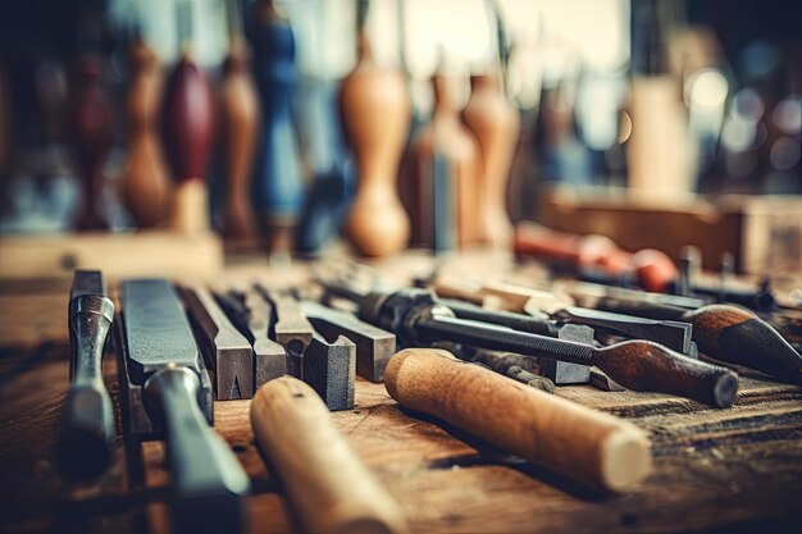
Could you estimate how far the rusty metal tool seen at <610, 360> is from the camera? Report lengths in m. approx. 0.559m
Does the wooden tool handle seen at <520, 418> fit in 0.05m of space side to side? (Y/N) Y
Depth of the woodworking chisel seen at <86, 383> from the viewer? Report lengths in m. approx. 0.485m
